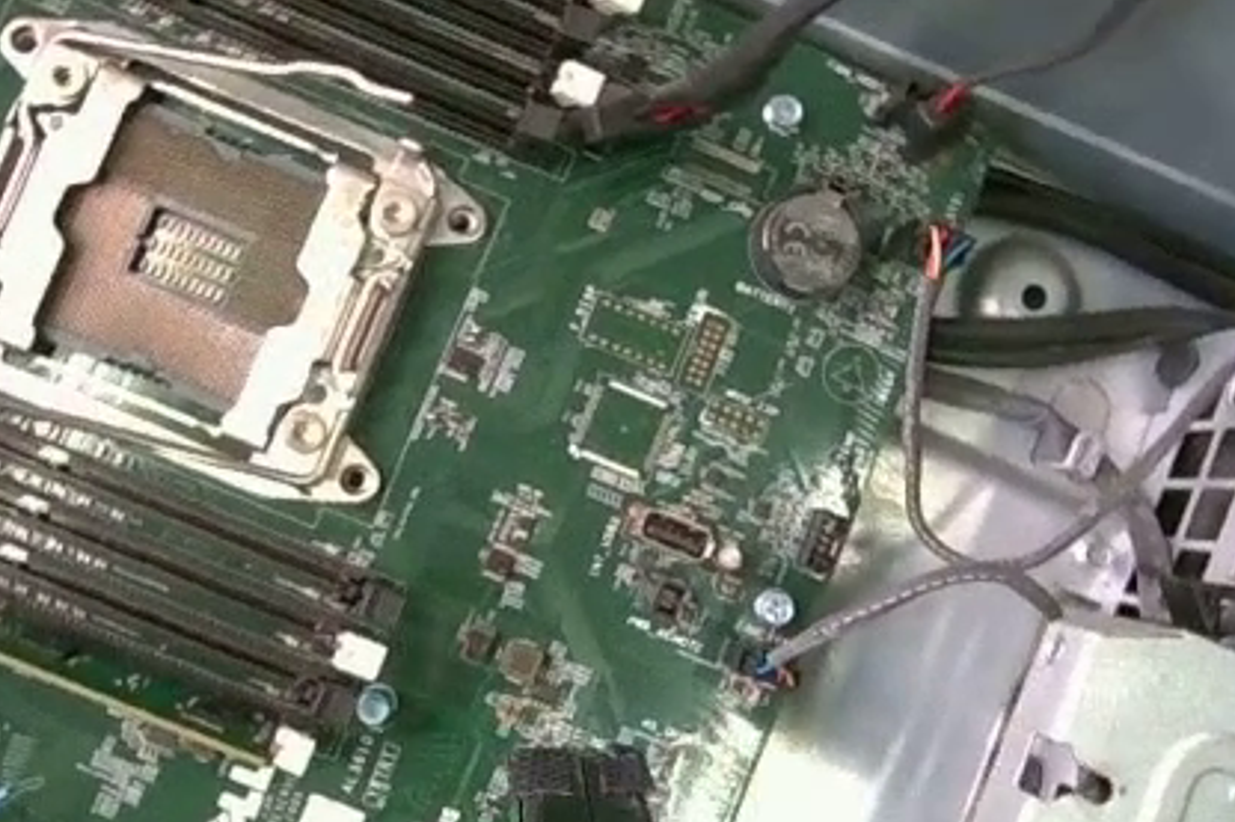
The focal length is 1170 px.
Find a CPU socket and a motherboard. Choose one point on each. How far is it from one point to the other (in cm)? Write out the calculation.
CPU socket: at (179, 265), depth ≈ 23.1 cm
Motherboard: at (152, 434), depth ≈ 23.0 cm
Gap across the image ≈ 3.4 cm
Depth gap = 23.1 - 23.0 = 0.1 cm
Straight-line distance = √(gap across the image² + depth gap²) = √(3.4² + 0.1²) = 3.4 cm
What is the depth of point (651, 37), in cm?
24.1
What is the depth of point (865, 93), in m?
0.244
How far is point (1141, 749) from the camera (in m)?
0.158
